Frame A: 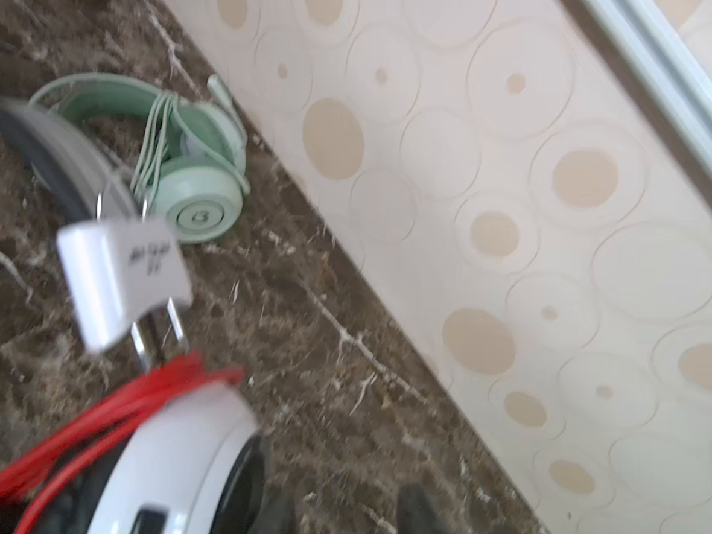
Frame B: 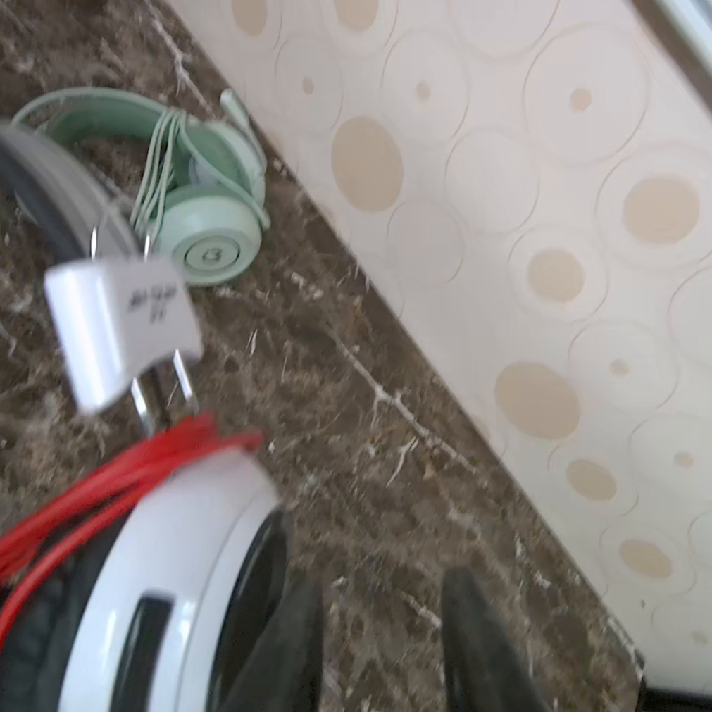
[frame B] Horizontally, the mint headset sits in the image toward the left.
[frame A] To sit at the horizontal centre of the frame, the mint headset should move right.
